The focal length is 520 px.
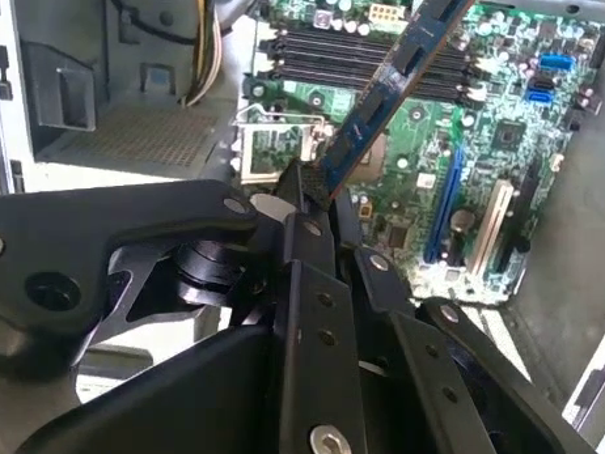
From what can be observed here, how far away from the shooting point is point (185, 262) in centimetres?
10.5

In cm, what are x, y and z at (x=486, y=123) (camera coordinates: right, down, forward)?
(13.7, -7.7, 38.5)

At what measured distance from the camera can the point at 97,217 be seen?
85mm

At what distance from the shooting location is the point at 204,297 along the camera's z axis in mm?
107

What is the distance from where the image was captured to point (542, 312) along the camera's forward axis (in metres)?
0.41

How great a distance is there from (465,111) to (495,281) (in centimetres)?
15.8

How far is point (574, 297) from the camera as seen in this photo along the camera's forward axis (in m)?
0.37

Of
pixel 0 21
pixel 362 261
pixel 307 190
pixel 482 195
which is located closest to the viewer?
pixel 362 261

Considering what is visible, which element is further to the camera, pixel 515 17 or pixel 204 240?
pixel 515 17

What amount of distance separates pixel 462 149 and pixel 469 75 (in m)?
0.06

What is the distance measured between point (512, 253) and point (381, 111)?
33.3 cm

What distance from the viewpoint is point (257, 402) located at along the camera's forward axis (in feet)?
0.24

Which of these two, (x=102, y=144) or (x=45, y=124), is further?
(x=102, y=144)

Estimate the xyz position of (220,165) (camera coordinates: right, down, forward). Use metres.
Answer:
(-0.053, -0.040, 0.336)

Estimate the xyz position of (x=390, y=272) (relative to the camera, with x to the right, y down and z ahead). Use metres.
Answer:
(0.021, 0.011, 0.125)

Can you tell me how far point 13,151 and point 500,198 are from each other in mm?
331

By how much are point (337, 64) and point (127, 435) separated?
0.34 m

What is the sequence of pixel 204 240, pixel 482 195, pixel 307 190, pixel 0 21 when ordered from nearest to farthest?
pixel 204 240 → pixel 307 190 → pixel 0 21 → pixel 482 195

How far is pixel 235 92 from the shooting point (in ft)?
1.27

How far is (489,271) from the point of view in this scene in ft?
1.47

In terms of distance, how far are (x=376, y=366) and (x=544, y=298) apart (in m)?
0.36

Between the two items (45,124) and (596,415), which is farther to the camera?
(596,415)

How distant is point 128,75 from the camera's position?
0.38m
